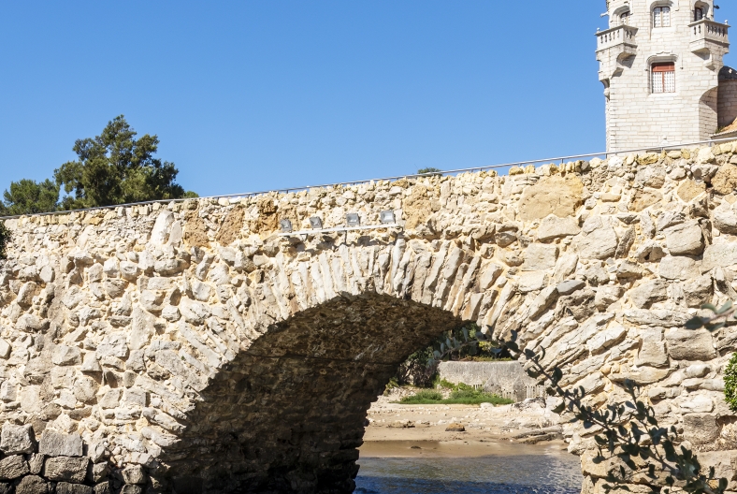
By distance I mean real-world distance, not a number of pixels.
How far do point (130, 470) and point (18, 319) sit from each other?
294 cm

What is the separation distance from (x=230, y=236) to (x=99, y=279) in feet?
8.10

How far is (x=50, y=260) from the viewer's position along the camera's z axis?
50.5 ft

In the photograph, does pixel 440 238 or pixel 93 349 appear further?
pixel 93 349

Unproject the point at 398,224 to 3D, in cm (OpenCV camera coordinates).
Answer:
(34, -25, 1224)

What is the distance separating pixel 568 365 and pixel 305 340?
419 centimetres

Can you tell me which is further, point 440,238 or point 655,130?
point 655,130

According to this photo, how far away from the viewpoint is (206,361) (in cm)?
1393

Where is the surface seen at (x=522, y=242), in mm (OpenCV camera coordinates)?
(1632, -37, 11479)

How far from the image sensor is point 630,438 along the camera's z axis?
2.42 m

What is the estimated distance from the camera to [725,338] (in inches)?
400

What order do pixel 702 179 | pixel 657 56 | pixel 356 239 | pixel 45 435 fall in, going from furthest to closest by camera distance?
pixel 657 56 → pixel 45 435 → pixel 356 239 → pixel 702 179

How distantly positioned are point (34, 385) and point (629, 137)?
30.9 metres

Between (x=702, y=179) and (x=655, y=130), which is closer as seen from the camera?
(x=702, y=179)

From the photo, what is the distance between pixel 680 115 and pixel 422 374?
14.1 m

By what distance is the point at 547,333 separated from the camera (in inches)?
445

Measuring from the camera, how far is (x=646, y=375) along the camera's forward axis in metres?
10.5

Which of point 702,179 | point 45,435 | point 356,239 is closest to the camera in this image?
point 702,179

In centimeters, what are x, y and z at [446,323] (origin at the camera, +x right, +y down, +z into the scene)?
(104, 103, 1432)

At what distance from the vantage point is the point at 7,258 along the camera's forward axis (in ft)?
52.3

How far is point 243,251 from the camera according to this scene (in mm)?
13528

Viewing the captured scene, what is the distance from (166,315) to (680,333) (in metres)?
6.98

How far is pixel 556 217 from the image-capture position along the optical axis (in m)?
11.3
